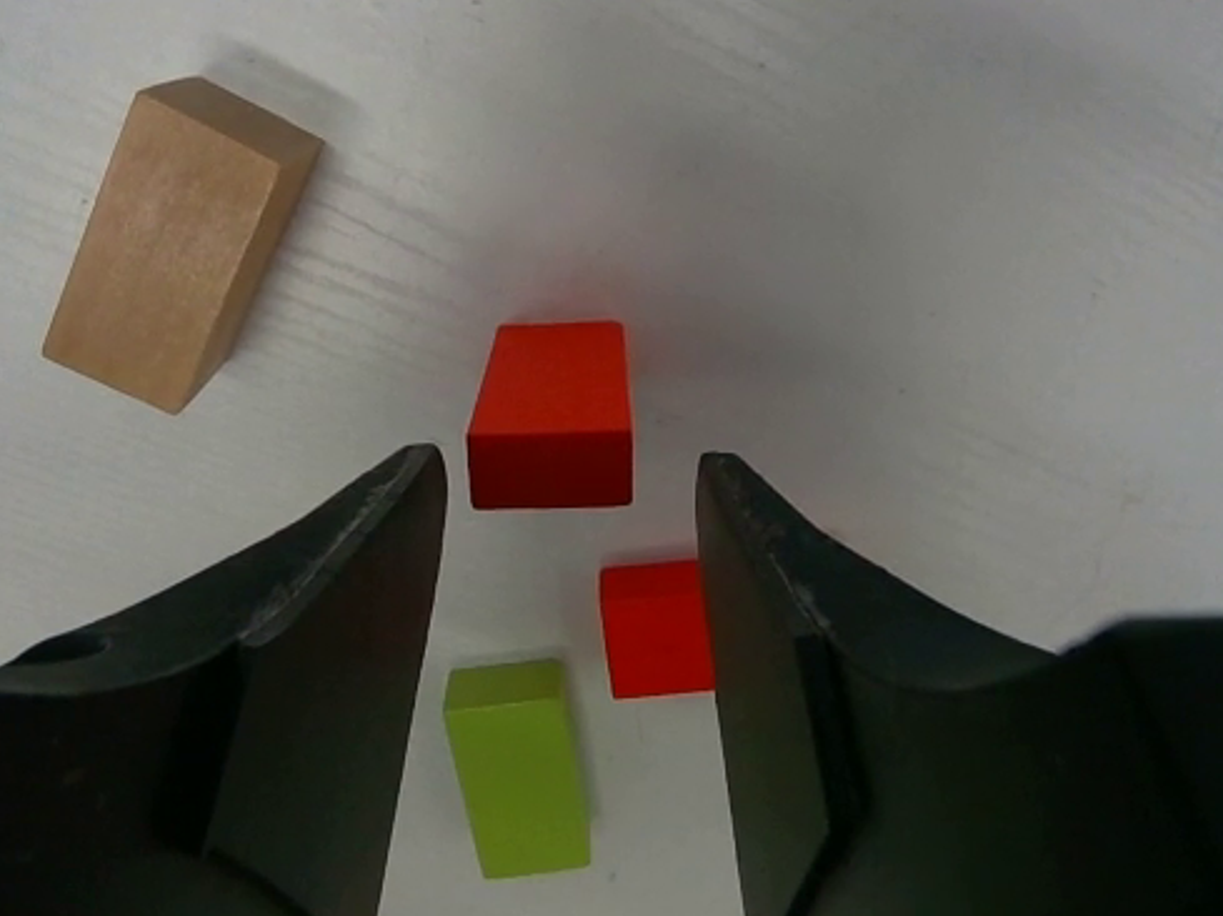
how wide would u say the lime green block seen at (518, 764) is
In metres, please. 0.027
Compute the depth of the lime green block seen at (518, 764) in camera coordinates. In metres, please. 0.212
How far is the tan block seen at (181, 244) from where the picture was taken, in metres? 0.156
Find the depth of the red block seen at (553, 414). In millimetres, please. 146
